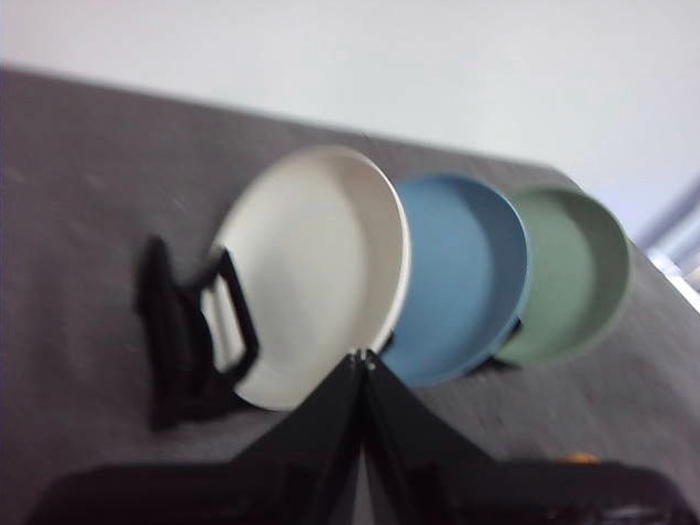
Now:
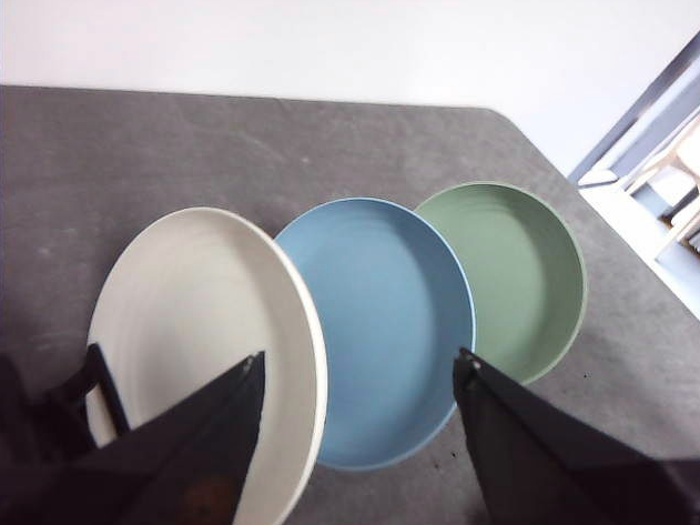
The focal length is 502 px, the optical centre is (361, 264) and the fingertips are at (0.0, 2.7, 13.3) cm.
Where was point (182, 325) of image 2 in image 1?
[292, 246]
